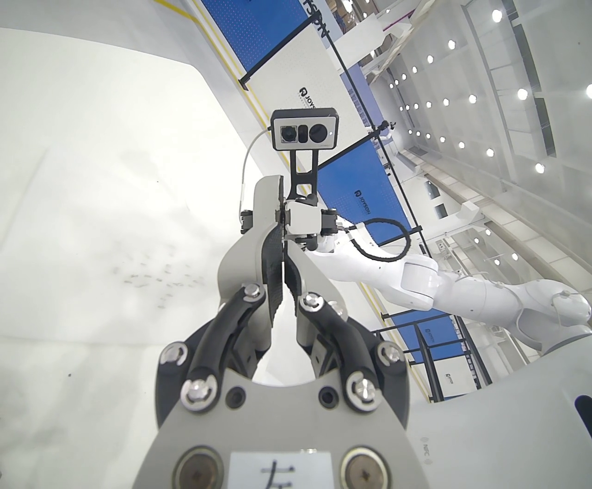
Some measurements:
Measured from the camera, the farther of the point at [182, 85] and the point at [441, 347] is the point at [441, 347].
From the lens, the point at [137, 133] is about 0.3m away.
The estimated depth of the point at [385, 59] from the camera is 6.6m.
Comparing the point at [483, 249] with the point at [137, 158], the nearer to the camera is the point at [137, 158].
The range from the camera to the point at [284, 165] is 2.8m.
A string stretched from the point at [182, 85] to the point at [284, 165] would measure 2.5m.
